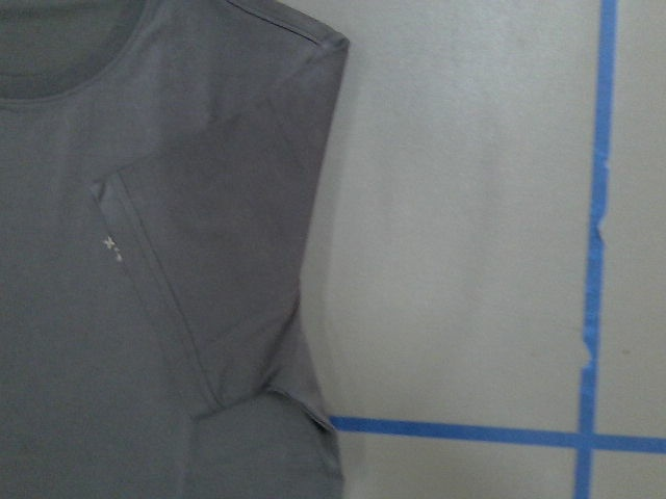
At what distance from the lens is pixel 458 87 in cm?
31.2

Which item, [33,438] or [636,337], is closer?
[636,337]

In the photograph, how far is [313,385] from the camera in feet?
1.041

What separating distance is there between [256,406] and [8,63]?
0.301 meters

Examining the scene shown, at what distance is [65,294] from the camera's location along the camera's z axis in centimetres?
33.6

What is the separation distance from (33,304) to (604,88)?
16.05 inches

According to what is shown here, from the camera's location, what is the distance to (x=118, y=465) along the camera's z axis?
0.328m

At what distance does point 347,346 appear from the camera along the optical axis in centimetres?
31.6

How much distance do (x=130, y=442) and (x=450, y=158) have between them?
11.29 inches

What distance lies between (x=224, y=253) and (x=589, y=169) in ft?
0.792

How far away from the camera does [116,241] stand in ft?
1.093

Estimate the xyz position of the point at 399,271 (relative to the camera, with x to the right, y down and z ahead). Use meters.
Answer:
(0.042, 0.016, 0.314)

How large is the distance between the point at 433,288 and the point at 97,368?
0.236 metres

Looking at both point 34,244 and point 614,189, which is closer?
point 614,189

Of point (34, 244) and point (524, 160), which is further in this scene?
point (34, 244)

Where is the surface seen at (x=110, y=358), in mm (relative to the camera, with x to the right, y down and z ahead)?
(-154, 76, 331)

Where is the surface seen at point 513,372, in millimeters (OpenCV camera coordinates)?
(113, 79, 305)

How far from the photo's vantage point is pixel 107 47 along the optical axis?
1.106 ft

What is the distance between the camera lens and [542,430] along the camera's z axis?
11.90 inches

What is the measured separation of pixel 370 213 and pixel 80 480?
0.271 meters

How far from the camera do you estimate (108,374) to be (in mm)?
331
